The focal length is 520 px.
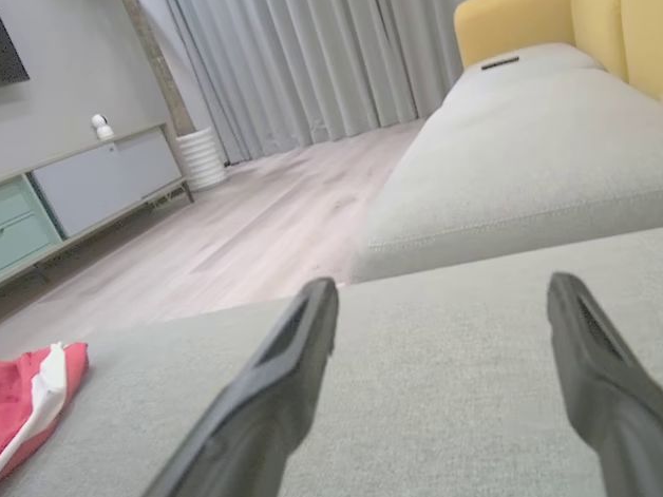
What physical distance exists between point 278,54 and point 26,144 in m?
1.777

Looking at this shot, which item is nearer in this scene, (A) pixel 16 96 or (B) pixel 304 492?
(B) pixel 304 492

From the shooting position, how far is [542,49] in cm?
218.7

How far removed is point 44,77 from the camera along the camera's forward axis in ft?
9.854

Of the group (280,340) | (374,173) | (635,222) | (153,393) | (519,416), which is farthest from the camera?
(374,173)

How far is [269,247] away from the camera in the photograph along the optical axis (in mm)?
2007

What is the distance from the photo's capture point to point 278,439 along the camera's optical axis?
7.8 centimetres

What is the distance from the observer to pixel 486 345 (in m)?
0.317

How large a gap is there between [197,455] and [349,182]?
2550 mm

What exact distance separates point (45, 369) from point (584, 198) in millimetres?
580

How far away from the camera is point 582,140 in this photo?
28.55 inches

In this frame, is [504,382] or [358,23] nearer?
[504,382]

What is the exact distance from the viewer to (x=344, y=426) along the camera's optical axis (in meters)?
0.298

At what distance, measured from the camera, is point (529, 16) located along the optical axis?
2.517 metres

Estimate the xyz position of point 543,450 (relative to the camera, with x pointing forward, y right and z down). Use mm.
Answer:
(229, 98, 95)

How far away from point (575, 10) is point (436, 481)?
2547 mm

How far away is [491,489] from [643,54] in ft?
4.223

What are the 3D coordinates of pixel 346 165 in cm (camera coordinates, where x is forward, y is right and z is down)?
(303.9, 9.3, -48.0)

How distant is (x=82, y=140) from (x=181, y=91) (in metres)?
1.002

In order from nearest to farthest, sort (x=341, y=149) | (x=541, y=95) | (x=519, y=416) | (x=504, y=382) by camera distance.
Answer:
(x=519, y=416)
(x=504, y=382)
(x=541, y=95)
(x=341, y=149)

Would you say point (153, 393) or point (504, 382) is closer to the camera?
point (504, 382)

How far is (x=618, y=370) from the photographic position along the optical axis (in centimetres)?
7.3

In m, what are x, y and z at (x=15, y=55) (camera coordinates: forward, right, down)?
(2.781, -1.488, -0.924)
